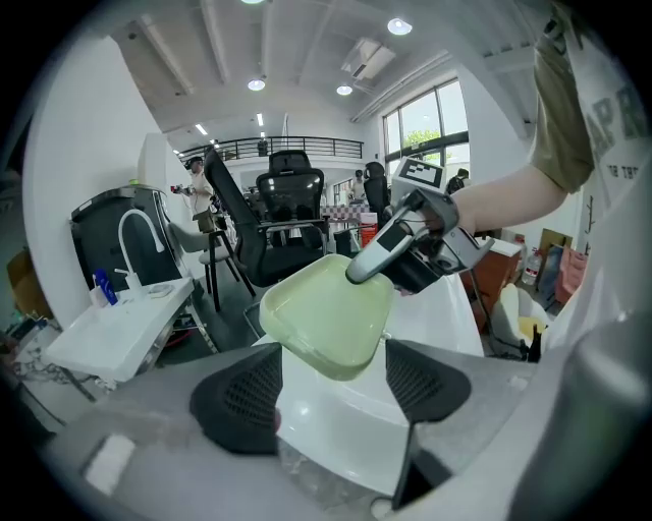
Q1. Please report the distance between the lens and the point at (430, 300).
A1. 36.9 cm.

Q2. Looking at this photo, is the soap dish at (328, 313) or the point at (383, 237) farther from where the picture was taken?
A2. The point at (383, 237).

Q3. Tell me the distance between the point at (468, 264) and the point at (196, 240).
A3. 136.2 cm.

Q4. In terms of distance from the camera, does the point at (288, 404) exceed the point at (196, 240)?
A4. Nope.

Q5. Compare the point at (464, 332) with the point at (306, 257): which one is closer to the camera?
A5. The point at (464, 332).

Q6. Guess how far the point at (468, 264) is from the lens.
A6. 13.8 cm.

